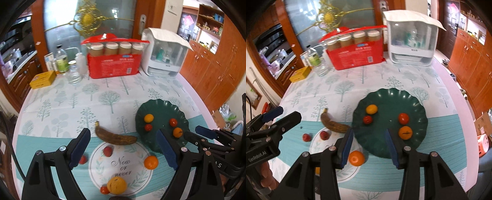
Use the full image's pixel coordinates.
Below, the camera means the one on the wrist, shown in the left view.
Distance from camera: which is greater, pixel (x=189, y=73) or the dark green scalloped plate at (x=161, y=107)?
Pixel (x=189, y=73) lies farther out.

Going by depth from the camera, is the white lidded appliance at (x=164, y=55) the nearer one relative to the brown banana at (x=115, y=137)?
No

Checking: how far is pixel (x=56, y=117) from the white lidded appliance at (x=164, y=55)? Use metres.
Best guess: 0.633 m.

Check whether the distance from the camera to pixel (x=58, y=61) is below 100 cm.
Yes

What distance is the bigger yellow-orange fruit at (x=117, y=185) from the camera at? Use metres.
0.170 m, roughly.

